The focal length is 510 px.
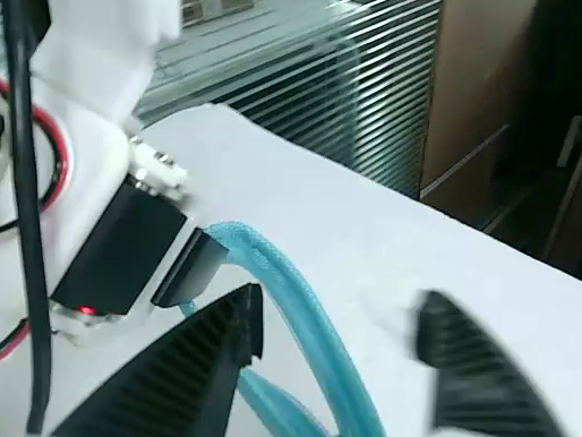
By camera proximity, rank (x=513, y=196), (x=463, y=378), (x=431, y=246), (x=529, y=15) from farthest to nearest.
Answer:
(x=513, y=196)
(x=529, y=15)
(x=431, y=246)
(x=463, y=378)

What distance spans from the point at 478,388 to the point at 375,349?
306mm

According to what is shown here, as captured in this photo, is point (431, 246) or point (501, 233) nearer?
point (431, 246)

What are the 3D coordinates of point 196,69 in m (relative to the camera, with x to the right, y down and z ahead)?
(-0.140, -0.221, 0.763)

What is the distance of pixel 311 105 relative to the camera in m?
0.965

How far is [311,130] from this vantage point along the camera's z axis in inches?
39.39

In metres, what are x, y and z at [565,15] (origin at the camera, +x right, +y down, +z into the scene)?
(0.792, -0.586, 1.478)

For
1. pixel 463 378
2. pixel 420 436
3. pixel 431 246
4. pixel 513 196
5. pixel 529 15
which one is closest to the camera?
pixel 463 378

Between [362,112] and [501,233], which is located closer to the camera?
[362,112]

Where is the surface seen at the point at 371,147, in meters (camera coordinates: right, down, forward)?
(0.183, -0.160, 1.156)

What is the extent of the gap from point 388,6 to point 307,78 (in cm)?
21.9

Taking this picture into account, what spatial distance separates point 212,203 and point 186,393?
1.459 feet

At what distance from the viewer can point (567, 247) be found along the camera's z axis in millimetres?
1251

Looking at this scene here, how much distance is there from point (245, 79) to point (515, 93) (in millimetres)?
998

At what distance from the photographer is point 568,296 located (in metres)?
0.426

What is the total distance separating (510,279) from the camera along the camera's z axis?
44.2 centimetres

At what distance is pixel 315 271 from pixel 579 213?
3.204ft

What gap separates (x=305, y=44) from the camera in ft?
2.892

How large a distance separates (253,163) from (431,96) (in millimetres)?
743

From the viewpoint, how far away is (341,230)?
0.494 m

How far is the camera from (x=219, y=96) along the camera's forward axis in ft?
2.665

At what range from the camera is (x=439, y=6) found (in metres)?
1.059

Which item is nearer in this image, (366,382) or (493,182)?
(366,382)
